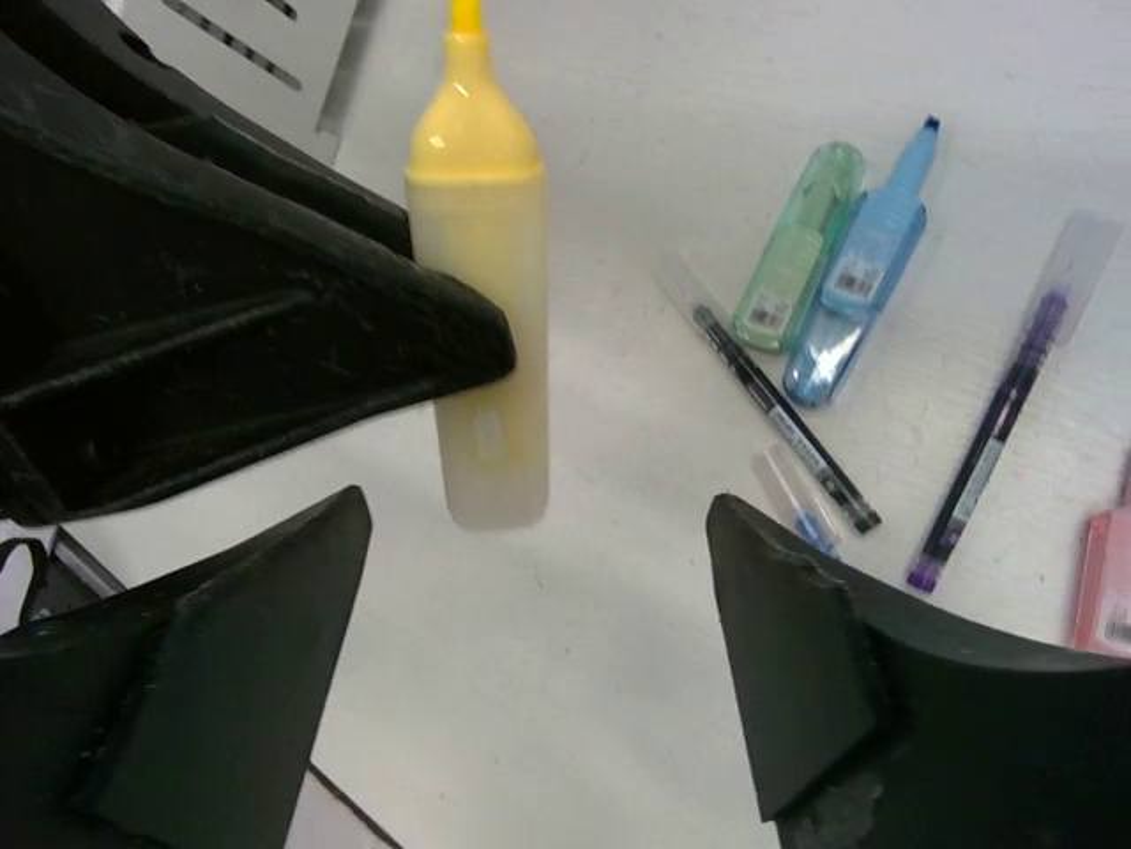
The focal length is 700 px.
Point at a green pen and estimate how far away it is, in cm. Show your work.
Location: (771, 310)
Edge pixels: (755, 348), (844, 143)
Size in pixels = √((844 − 755)² + (348 − 143)²) = 223 px
Actual size ≈ 8.7 cm
Depth = focal length × actual size / size in pixels = 700 × 8.7 / 223 = 27.3 cm
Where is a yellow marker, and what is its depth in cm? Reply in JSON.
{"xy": [478, 172], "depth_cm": 11.2}
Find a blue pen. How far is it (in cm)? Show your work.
Location: (889, 216)
Edge pixels: (806, 406), (932, 117)
Size in pixels = √((932 − 806)² + (406 − 117)²) = 315 px
Actual size ≈ 11.8 cm
Depth = focal length × actual size / size in pixels = 700 × 11.8 / 315 = 26.2 cm
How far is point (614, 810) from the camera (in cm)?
29.6
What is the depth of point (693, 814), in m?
0.280
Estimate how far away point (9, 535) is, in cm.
55.4
